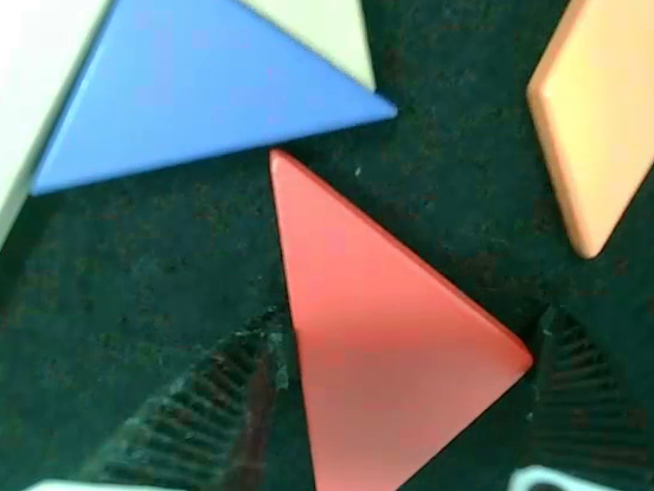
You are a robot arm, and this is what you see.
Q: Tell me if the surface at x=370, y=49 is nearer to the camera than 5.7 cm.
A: No.
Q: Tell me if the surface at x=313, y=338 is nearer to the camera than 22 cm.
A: Yes.
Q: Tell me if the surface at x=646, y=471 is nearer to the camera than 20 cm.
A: Yes.
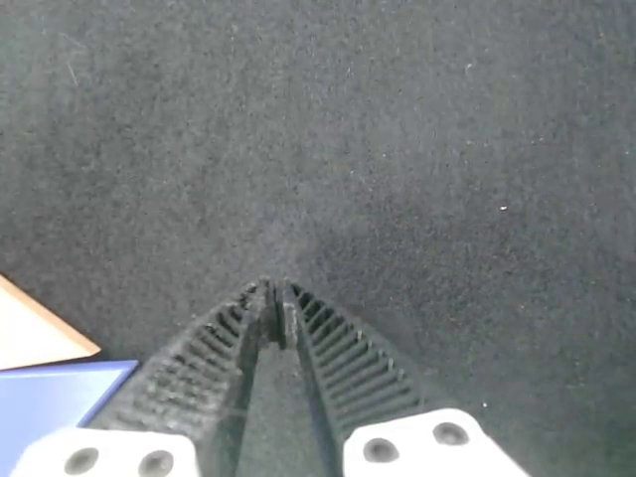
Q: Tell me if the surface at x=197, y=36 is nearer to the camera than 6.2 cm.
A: No.
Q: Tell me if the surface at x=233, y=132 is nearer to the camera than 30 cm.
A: Yes.
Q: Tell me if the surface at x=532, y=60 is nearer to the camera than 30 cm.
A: Yes.
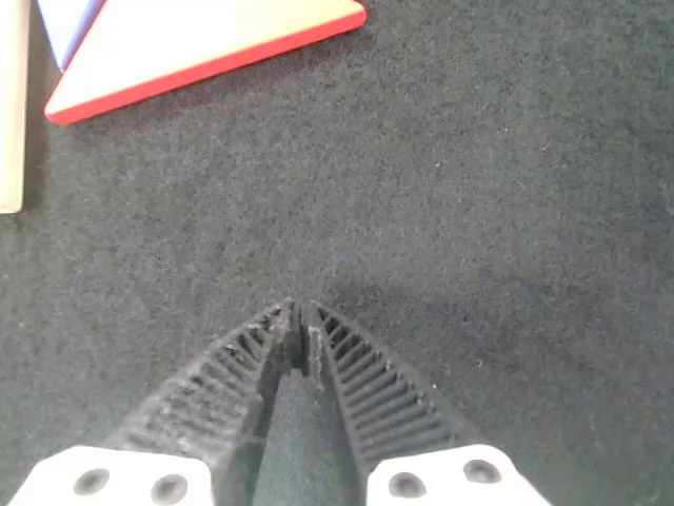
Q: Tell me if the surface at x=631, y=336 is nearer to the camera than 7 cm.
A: No.
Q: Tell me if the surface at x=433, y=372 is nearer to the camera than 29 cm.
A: Yes.
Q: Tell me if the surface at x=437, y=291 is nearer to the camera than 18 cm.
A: Yes.
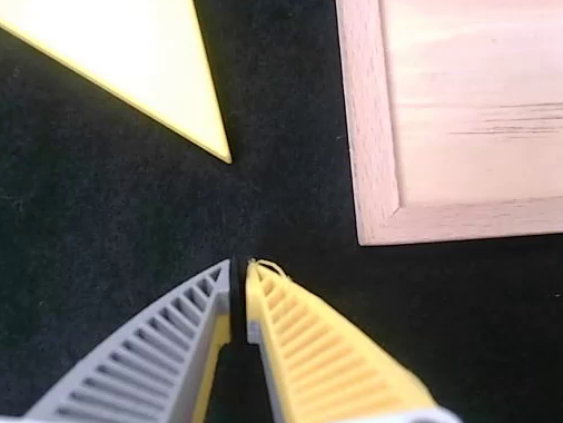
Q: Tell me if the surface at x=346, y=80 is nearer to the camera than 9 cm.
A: No.
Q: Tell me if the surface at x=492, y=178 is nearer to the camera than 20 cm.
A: Yes.
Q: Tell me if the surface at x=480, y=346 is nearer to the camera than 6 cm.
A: No.
